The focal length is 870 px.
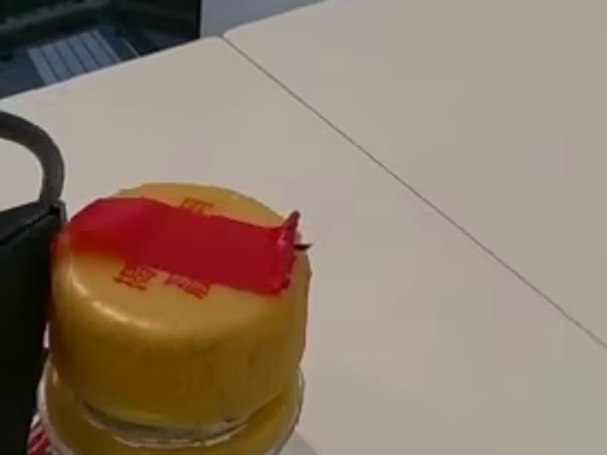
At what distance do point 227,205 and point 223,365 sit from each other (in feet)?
0.058

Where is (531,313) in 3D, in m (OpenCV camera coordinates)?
(0.099, 0.037, 0.389)

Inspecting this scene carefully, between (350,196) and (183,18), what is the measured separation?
481 millimetres

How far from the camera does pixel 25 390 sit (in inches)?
3.28

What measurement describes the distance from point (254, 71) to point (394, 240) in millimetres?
236

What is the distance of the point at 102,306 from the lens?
8.7 centimetres

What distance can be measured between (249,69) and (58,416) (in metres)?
0.552

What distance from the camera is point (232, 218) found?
9.5 centimetres

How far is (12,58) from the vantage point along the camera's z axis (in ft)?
3.188

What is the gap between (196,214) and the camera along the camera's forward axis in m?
0.094

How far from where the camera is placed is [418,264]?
42.2 centimetres

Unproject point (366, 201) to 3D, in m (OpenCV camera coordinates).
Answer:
(0.034, -0.015, 0.472)

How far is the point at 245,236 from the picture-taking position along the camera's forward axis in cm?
9.5

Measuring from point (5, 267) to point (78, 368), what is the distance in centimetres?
1.5

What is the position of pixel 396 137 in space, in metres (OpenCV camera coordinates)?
(0.056, -0.054, 0.522)

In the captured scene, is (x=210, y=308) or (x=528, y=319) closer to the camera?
(x=210, y=308)

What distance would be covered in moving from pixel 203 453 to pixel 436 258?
338 millimetres

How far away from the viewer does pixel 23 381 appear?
8.3cm

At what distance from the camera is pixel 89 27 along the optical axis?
1010mm
